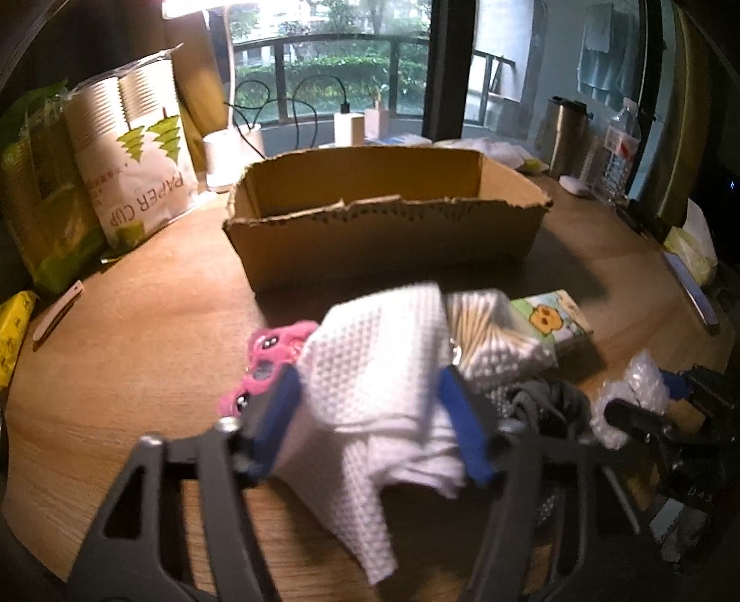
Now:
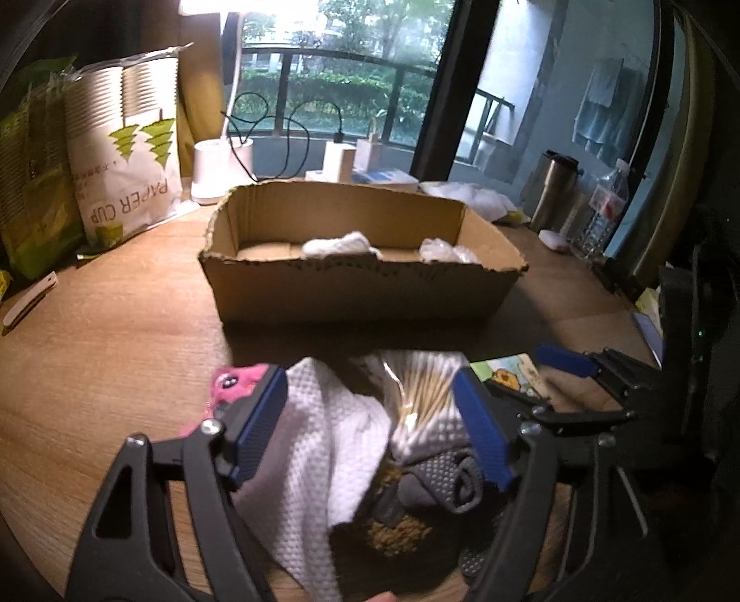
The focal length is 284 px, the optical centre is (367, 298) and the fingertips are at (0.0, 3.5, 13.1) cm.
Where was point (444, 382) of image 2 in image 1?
[482, 317]
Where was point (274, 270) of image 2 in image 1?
[299, 227]
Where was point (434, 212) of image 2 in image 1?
[452, 164]
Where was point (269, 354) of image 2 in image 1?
[305, 314]
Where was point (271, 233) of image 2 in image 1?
[292, 201]
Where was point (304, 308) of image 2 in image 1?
[335, 263]
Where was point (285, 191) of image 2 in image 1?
[300, 161]
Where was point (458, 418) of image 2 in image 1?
[502, 349]
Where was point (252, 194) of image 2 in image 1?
[267, 167]
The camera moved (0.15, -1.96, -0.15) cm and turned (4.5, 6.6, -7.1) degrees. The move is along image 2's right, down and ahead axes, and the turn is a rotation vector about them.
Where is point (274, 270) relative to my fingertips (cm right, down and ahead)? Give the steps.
Match in image 1: (299, 227)
Lens distortion: too large to triangulate
Depth by eye: about 16.7 cm
Right of the camera: about -5.7 cm
Down from the camera: about -1.7 cm
Offset = (right, down, depth) - fingertips = (-5.7, -1.7, 16.7) - (0.0, 3.5, 13.1) = (-5.7, -5.2, 3.6) cm
Is that point where the fingertips would close? no
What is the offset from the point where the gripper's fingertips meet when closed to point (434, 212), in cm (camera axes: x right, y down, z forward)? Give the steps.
Match in image 1: (452, 164)
Lens distortion: too large to triangulate
Depth by eye: about 30.6 cm
Right of the camera: about 7.6 cm
Down from the camera: about -9.8 cm
Offset = (right, down, depth) - fingertips = (7.6, -9.8, 30.6) - (0.0, 3.5, 13.1) = (7.6, -13.3, 17.5) cm
Is that point where the fingertips would close? no
